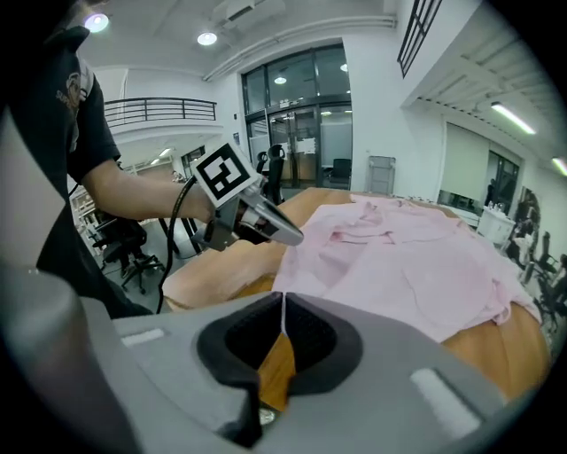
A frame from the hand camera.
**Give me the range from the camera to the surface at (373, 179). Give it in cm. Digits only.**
287.9

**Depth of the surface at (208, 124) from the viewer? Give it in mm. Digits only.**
3684

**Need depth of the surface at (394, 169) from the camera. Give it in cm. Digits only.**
252.2

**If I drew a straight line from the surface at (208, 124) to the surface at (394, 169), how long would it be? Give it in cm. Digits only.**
595.5

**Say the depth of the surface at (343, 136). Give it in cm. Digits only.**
309.1

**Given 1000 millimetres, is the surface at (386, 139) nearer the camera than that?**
No

